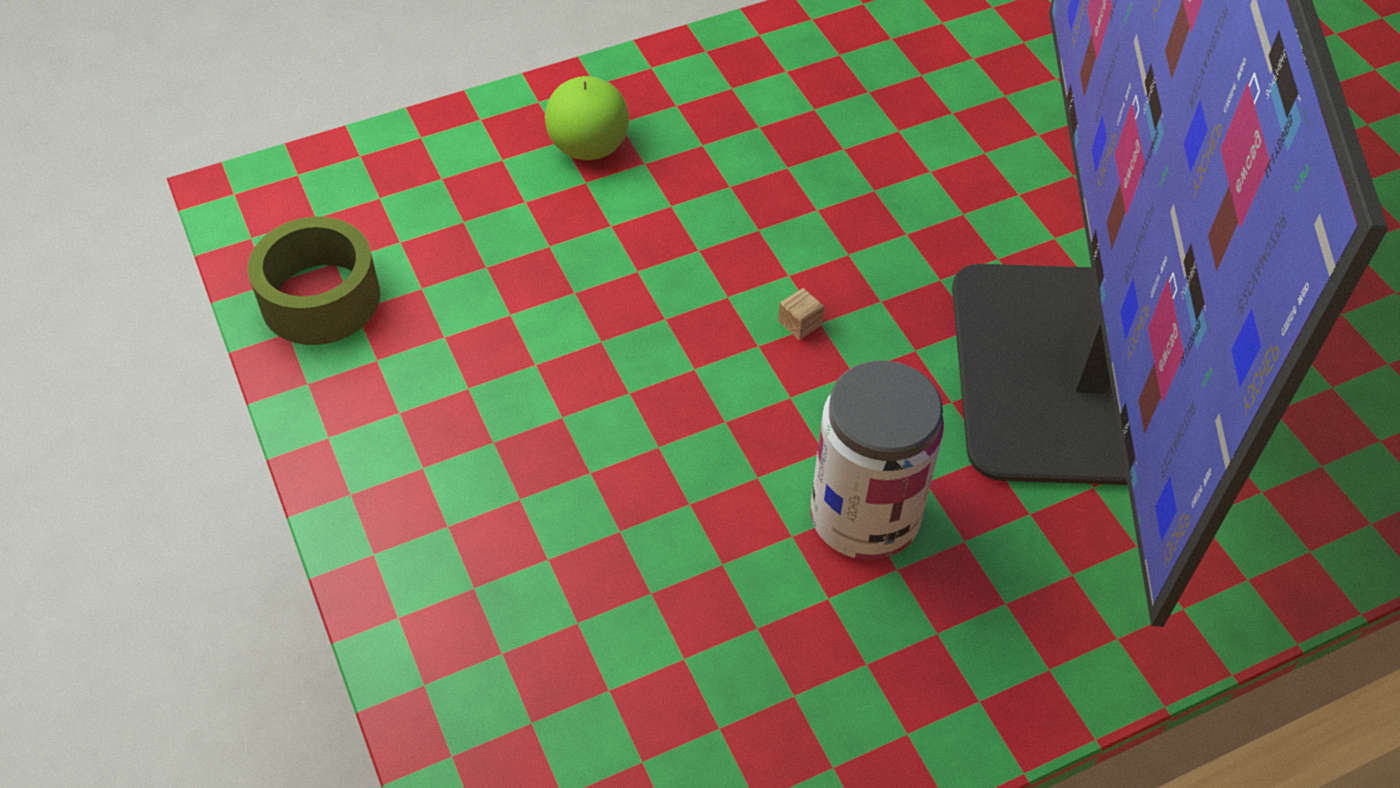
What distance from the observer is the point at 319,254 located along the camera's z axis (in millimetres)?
1268

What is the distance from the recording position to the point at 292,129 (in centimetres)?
223.6

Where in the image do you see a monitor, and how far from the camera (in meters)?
(1181, 267), 0.900 meters

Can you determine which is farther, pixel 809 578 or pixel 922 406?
pixel 809 578

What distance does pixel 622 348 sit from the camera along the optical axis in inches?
48.37

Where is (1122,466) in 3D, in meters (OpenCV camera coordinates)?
(0.329, 0.056, 1.152)

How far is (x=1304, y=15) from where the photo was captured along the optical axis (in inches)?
28.54

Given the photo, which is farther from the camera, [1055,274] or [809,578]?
[1055,274]

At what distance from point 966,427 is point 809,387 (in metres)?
0.130

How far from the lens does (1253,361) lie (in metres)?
0.774

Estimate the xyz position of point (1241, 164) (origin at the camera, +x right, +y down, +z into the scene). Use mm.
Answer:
(293, -124, 802)

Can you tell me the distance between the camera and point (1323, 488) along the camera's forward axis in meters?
1.154

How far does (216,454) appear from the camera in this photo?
6.182ft

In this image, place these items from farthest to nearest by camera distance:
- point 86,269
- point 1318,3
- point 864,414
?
point 86,269 > point 1318,3 > point 864,414

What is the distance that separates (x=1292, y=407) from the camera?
1.201m

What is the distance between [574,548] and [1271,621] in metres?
0.517

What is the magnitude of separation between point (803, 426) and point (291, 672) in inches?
32.14

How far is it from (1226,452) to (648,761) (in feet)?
1.449
